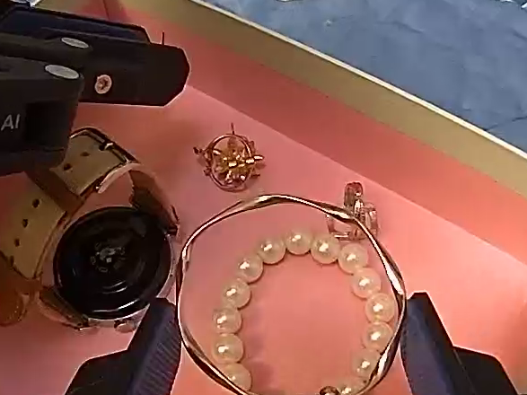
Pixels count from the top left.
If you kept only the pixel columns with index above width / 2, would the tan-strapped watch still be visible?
no
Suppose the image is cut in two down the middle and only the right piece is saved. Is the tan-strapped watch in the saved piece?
no
